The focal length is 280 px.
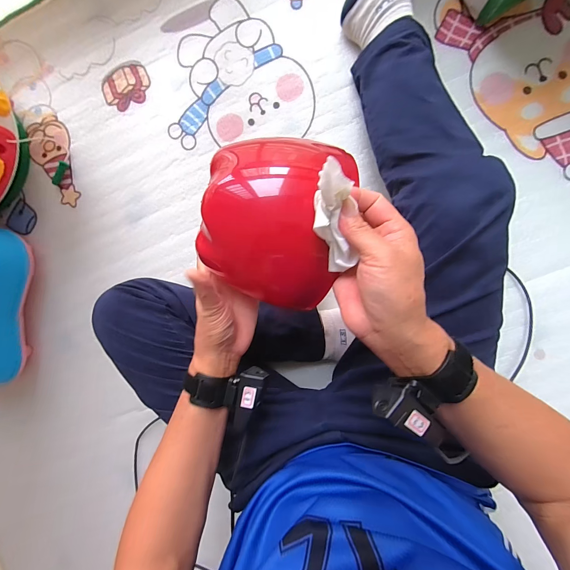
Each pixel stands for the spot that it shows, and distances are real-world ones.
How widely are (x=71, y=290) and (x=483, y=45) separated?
950 millimetres

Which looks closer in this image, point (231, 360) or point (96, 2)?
point (231, 360)

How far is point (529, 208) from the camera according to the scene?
0.51 metres

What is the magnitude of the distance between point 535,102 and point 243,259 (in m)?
0.62

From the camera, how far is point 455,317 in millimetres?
355

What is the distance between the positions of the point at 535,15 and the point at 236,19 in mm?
557

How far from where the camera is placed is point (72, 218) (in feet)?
2.00

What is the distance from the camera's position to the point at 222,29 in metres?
0.57

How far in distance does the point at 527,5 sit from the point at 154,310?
2.743 ft

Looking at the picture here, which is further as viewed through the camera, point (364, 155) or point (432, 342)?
point (364, 155)

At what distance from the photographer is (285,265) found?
35.4cm

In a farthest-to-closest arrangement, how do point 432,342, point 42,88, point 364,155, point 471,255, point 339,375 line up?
point 42,88 > point 364,155 > point 339,375 > point 471,255 > point 432,342

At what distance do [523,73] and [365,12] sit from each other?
0.31m

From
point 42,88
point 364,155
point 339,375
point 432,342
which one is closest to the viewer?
point 432,342

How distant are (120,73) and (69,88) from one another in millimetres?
120

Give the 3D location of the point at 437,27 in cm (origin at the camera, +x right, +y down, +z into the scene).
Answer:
(28.8, -48.5, 52.9)

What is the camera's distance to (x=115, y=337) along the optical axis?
0.41m

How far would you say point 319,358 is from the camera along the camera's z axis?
0.52m

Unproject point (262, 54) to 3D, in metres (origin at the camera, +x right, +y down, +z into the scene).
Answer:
(-0.046, -0.461, 0.562)

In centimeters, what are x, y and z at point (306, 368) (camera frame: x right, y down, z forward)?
(4.1, 16.3, 55.2)

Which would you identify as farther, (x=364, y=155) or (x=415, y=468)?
(x=364, y=155)

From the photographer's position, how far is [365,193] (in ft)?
0.84

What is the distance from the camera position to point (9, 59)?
0.61 m
